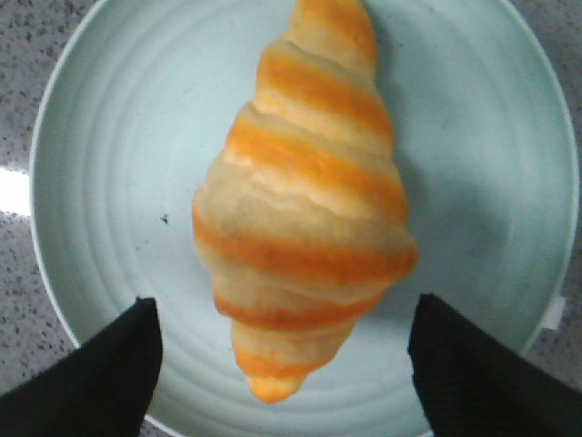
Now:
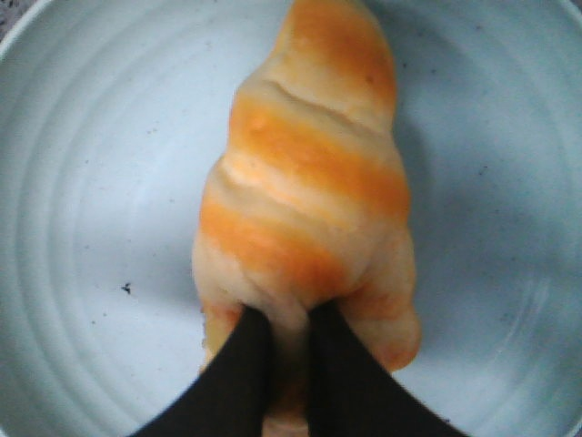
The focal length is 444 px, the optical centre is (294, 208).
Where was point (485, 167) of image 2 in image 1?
[449, 120]
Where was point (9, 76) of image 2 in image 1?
[89, 39]
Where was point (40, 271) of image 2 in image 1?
[99, 200]
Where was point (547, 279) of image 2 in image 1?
[507, 212]
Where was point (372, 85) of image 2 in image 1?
[355, 43]
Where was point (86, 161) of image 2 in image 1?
[138, 113]
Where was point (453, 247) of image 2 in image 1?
[428, 186]
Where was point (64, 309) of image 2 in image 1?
[115, 235]
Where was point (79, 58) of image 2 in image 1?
[137, 32]
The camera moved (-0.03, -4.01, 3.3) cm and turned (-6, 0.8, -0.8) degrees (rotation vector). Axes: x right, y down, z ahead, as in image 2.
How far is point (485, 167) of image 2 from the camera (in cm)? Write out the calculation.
In image 1: (449, 120)
Lens distortion: small
Without the rotation = (449, 120) rotated by (6, -0.8, 0.8) degrees = (448, 73)
Disparity in y = 73 - 167 = -94 px
Pixels from centre = 73 - 208 = -135 px
Depth = (focal length · move down - pixels from centre · move ahead) / disparity = (444 · (-4.01) - (-135) · 3.3) / (-94) = (-1780.44 - (-445.5)) / (-94) = -1334.94 / (-94) = 14.2 cm
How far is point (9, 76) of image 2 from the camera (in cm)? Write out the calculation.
In image 1: (89, 39)
Lens distortion: small
Without the rotation = (89, 39) rotated by (6, -0.8, 0.8) degrees = (74, -21)
Disparity in y = -21 - 76 = -97 px
Pixels from centre = -21 - 208 = -229 px
Depth = (focal length · move down - pixels from centre · move ahead) / disparity = (444 · (-4.01) - (-229) · 3.3) / (-97) = (-1780.44 - (-755.7)) / (-97) = -1024.74 / (-97) = 10.6 cm
